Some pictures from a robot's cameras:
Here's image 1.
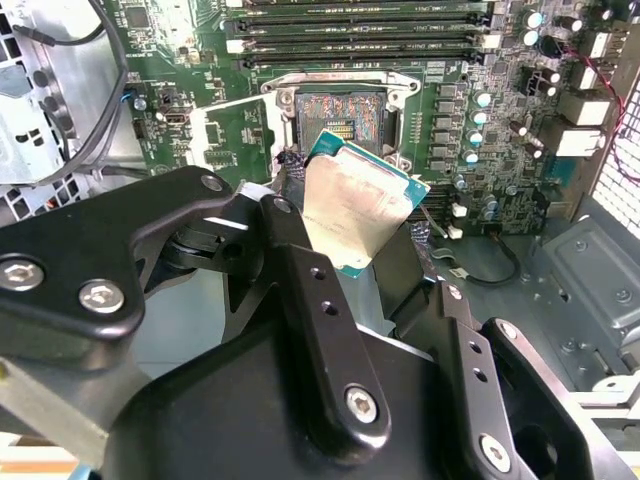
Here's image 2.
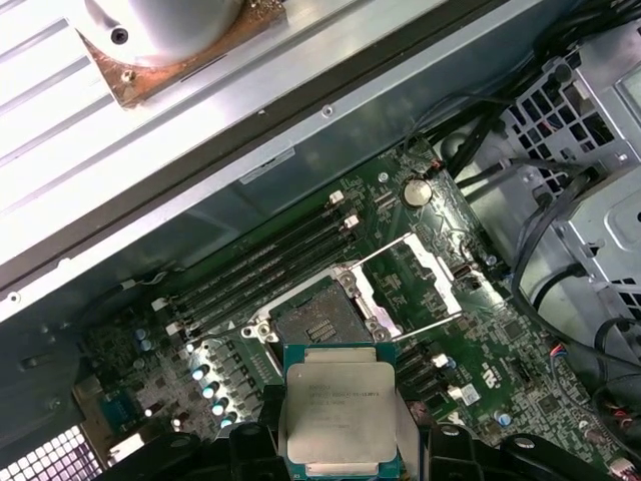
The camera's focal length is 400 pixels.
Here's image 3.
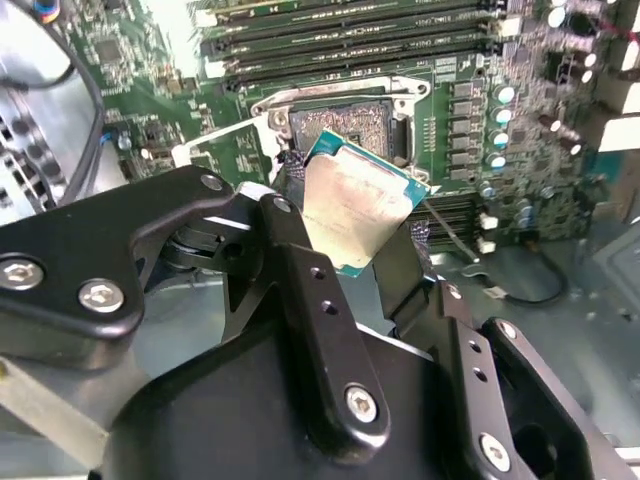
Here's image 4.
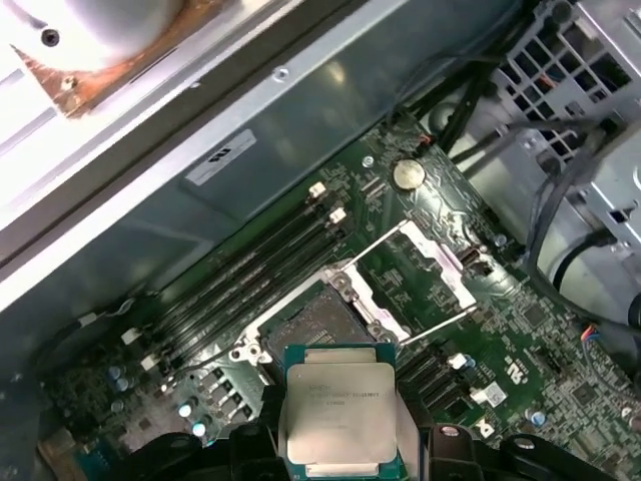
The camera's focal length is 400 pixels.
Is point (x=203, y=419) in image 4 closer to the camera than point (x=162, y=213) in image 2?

no

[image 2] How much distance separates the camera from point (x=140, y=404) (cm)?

29.0

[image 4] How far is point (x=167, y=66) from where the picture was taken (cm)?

28.8

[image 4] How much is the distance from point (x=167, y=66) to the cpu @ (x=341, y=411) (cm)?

26.5

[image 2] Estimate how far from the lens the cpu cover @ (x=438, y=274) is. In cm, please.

24.3

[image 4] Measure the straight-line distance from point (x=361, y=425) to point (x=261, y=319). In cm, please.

12.0

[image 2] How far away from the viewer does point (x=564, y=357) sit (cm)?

29.1

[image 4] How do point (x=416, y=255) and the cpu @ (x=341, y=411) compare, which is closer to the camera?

cpu @ (x=341, y=411)

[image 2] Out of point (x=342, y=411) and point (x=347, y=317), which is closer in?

point (x=342, y=411)

